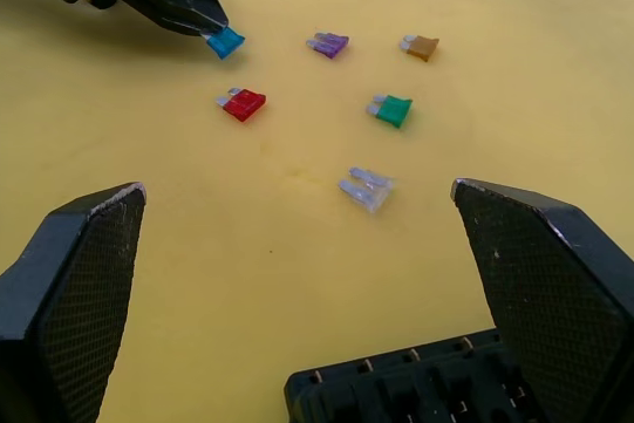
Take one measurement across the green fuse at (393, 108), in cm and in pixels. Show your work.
True span ≈ 1.7 cm
Opposite edges: (374, 100), (406, 114)
Apparent span = √((406 - 374)² + (114 - 100)²) = 35 px
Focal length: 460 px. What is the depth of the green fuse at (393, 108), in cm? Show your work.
Distance = focal length · true span / apparent span = 460 · 1.7 / 35 = 22.3 cm
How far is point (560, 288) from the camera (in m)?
0.068
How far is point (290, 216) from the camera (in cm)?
17.7
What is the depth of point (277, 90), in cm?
22.3
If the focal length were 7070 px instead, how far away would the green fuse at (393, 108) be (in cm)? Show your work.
Distance = focal length · true span / apparent span = 7070 · 1.7 / 35 = 343.4 cm
